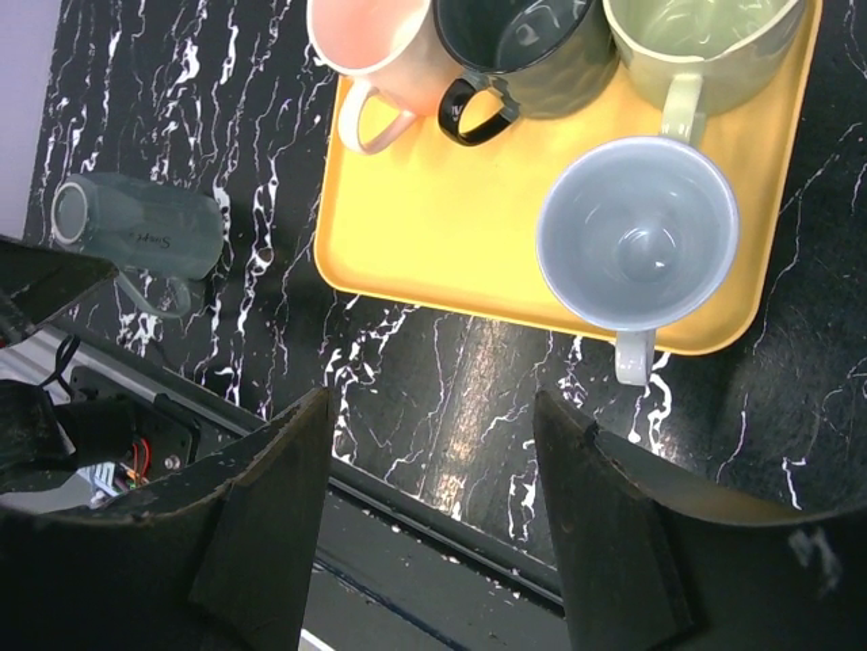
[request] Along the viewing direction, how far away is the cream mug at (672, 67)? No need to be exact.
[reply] Approximately 23 cm.
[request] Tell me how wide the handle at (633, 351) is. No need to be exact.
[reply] Approximately 2 cm.
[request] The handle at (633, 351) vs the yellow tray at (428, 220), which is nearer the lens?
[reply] The handle.
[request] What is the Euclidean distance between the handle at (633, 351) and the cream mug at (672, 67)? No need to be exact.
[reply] Approximately 13 cm.
